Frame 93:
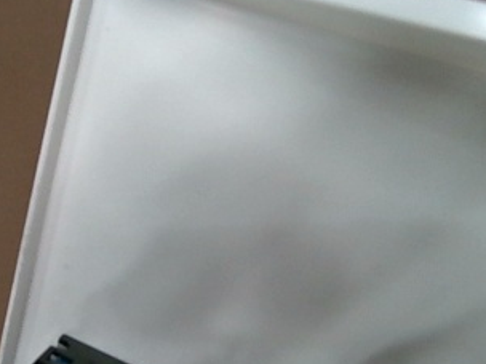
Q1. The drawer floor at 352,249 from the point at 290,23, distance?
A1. roughly 0.064 metres

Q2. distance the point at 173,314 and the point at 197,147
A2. roughly 0.053 metres

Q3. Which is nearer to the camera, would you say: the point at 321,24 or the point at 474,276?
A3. the point at 321,24

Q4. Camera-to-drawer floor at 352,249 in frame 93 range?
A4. roughly 0.179 metres

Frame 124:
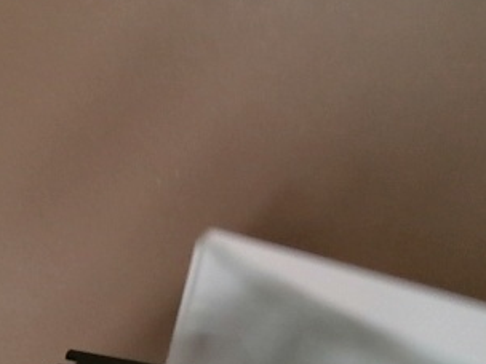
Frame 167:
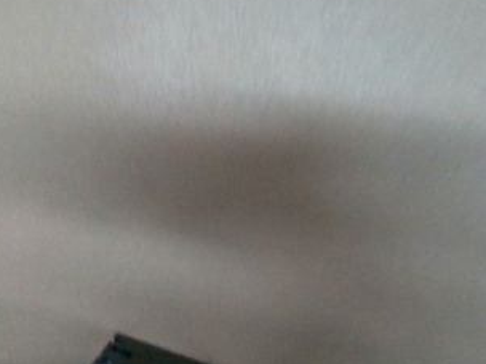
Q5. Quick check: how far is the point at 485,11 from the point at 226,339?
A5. roughly 0.110 metres

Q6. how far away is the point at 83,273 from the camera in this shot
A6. roughly 0.181 metres

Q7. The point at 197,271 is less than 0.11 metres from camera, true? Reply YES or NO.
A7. NO

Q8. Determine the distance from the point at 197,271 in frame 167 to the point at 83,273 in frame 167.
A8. roughly 0.035 metres

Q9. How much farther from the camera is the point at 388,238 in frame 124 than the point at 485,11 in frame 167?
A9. 0.190 metres

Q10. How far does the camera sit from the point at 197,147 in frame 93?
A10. roughly 0.179 metres

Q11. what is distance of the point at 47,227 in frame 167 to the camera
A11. roughly 0.180 metres

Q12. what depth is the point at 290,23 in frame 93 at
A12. roughly 0.159 metres

